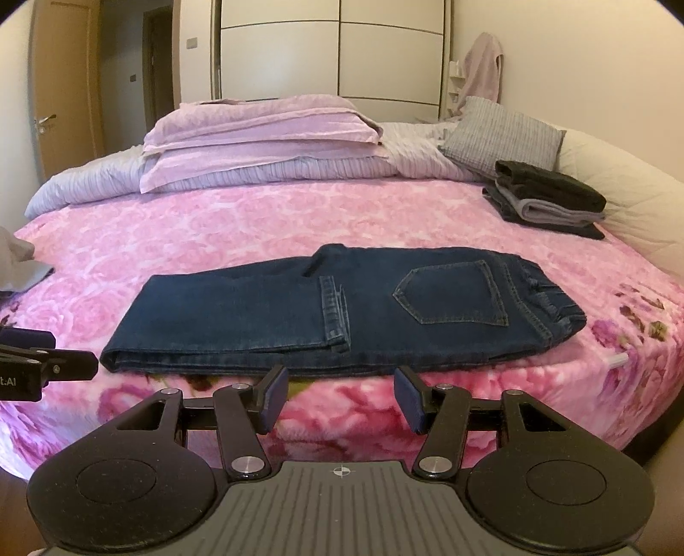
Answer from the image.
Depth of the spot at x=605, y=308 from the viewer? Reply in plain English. It's roughly 40.2cm from the lens.
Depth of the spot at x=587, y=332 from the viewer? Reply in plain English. It's roughly 36.7cm from the lens.
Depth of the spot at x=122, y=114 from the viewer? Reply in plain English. It's roughly 229.5cm from the lens.
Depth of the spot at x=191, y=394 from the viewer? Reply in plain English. It's roughly 29.1cm from the lens.
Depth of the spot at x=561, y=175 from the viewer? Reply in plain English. It's roughly 75.0cm from the lens.
